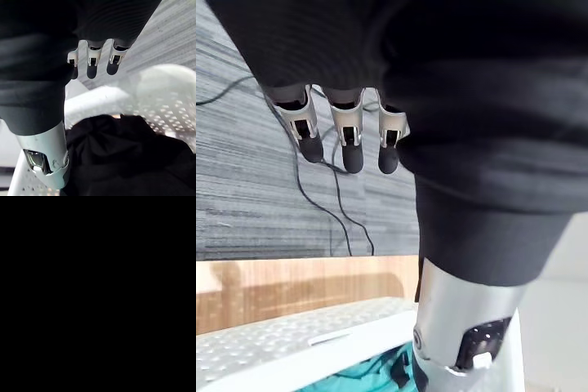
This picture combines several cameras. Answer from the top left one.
- i need the depth for the spot at pixel (126, 83)
- 19.0 centimeters.
- Range to the spot at pixel (59, 139)?
- 6.7 centimeters.
- Is the spot at pixel (82, 143) nearer the camera than the spot at pixel (13, 95), or is it the reverse?
- The spot at pixel (13, 95).
- Quick one: depth of the spot at pixel (192, 155)?
- 18.5 centimeters.
- Distance of the spot at pixel (186, 10) from the lens?
- 65.7 centimeters.
- Estimate how far from the lens the spot at pixel (169, 9) is.
- 72.6 centimeters.
- Estimate the true distance between the spot at pixel (186, 10) and the spot at pixel (169, 9).
- 9.6 centimeters.
